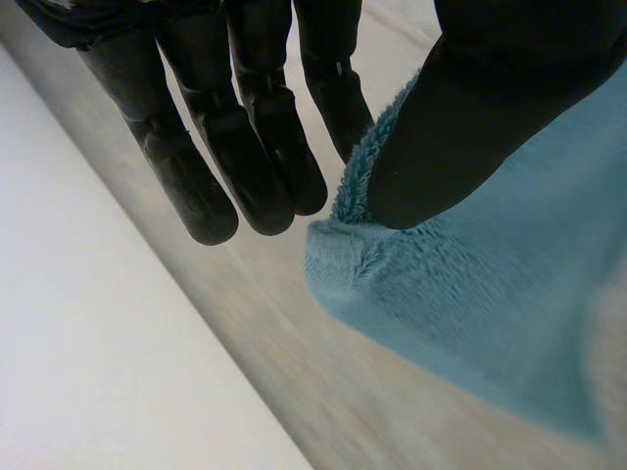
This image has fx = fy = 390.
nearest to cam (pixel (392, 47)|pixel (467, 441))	Pixel (467, 441).
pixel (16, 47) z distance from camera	36 inches.
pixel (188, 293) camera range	25 inches.
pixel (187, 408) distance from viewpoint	20 inches.
